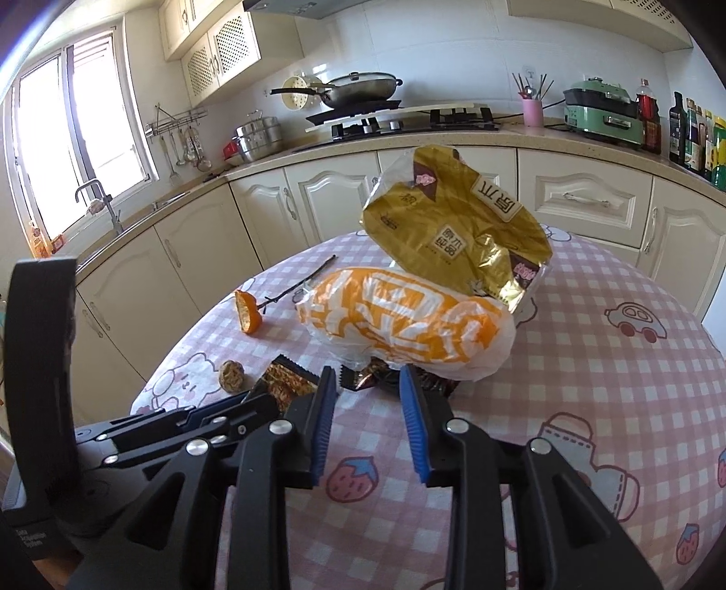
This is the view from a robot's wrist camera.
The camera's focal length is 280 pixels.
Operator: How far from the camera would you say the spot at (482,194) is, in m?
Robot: 0.175 m.
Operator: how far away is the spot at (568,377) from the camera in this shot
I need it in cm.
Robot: 14.2 cm.
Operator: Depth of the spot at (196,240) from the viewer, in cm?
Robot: 105.3 cm.
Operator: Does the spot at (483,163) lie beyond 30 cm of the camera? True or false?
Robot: True.
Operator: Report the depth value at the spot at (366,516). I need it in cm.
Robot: 11.2 cm.
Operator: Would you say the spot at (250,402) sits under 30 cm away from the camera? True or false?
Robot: True.
